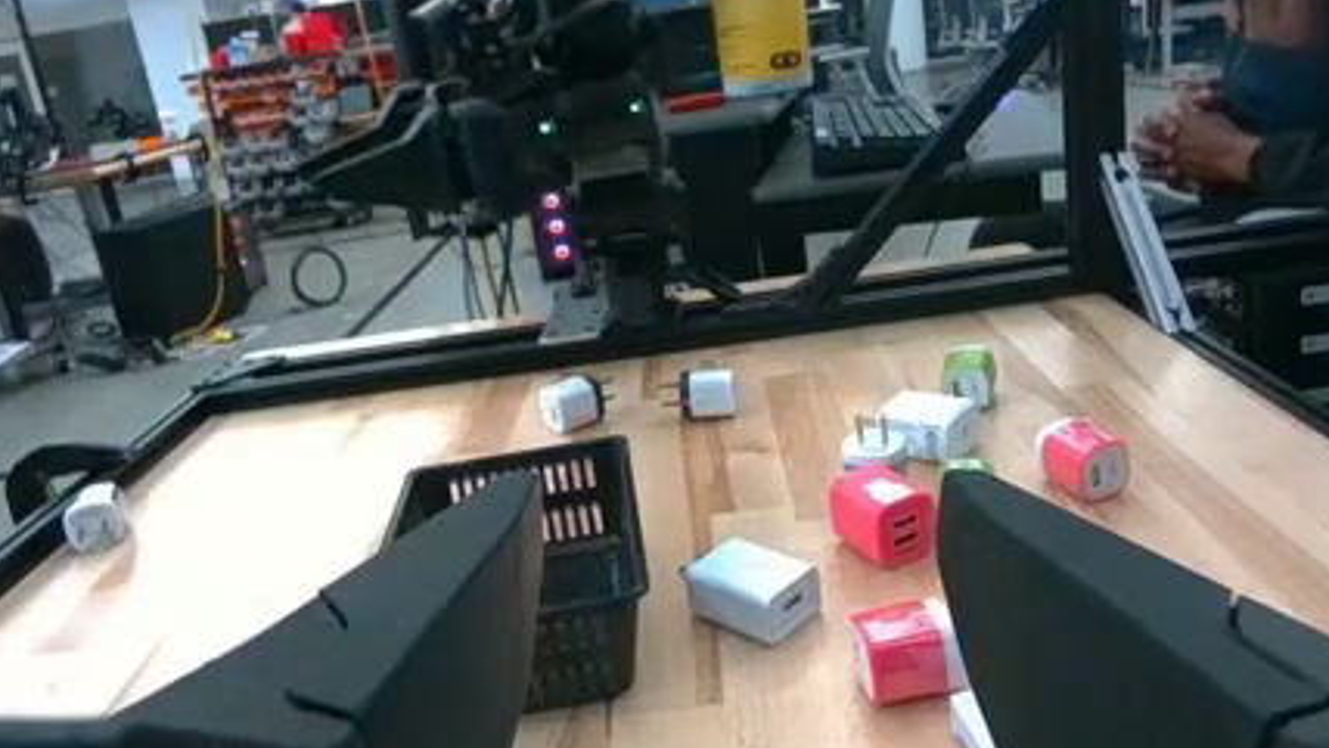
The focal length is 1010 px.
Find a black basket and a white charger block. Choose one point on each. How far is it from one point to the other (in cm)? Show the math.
Black basket: at (607, 644), depth ≈ 39.3 cm
White charger block: at (752, 588), depth ≈ 41.9 cm
Offset in the image plane ≈ 6.2 cm
Depth offset = 41.9 - 39.3 = 2.6 cm
Distance = √(offset in the image plane² + depth offset²) = √(6.2² + 2.6²) = 6.7 cm
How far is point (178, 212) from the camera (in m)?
3.645
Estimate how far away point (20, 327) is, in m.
3.652
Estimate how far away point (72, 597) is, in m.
0.544
